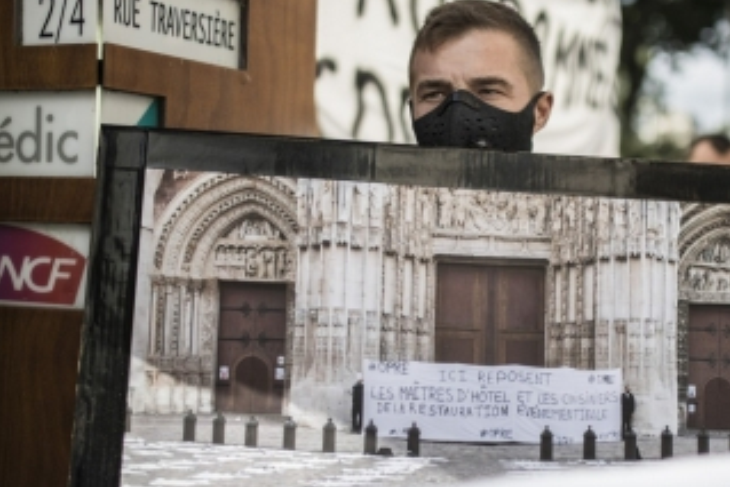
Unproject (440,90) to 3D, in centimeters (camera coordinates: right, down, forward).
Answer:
(10, -21, 174)

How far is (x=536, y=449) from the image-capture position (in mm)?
1161

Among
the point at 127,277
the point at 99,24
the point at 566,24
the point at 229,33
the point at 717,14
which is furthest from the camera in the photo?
the point at 717,14

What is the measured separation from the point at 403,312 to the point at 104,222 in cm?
28

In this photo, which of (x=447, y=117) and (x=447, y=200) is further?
(x=447, y=117)

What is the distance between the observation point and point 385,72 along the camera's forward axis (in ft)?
11.4

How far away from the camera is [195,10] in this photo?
1.70 meters

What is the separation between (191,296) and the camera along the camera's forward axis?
1.15 metres

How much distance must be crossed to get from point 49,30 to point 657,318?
0.81 metres

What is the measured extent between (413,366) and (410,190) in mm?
161

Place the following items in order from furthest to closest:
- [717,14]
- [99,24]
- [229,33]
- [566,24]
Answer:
[717,14], [566,24], [229,33], [99,24]

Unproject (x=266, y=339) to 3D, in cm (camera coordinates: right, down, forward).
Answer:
(-9, 9, 116)

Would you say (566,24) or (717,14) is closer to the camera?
(566,24)

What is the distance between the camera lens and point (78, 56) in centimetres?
151

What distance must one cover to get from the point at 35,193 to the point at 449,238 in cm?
60

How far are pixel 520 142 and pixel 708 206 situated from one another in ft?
1.44

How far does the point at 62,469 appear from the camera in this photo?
5.01 feet

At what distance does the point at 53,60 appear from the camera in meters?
1.52

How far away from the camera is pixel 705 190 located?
3.88 ft

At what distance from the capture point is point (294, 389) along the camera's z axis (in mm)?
1156

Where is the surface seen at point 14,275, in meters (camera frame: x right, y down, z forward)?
(-0.41, 0.04, 1.55)

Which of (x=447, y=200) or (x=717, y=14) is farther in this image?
(x=717, y=14)

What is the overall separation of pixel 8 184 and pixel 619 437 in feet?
2.62
